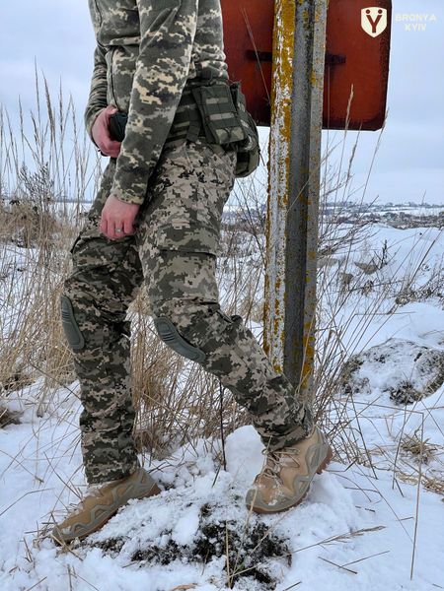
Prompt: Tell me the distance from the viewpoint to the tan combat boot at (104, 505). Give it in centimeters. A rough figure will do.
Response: 195 cm

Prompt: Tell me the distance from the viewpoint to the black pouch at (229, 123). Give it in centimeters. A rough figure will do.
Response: 183 cm

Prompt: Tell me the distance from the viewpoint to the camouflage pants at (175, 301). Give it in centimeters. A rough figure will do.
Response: 176 cm

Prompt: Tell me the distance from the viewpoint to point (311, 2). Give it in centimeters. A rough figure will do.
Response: 208 cm

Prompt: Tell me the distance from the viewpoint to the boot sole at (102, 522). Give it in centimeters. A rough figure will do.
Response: 195 cm

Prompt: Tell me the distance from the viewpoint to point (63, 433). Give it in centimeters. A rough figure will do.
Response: 261 cm

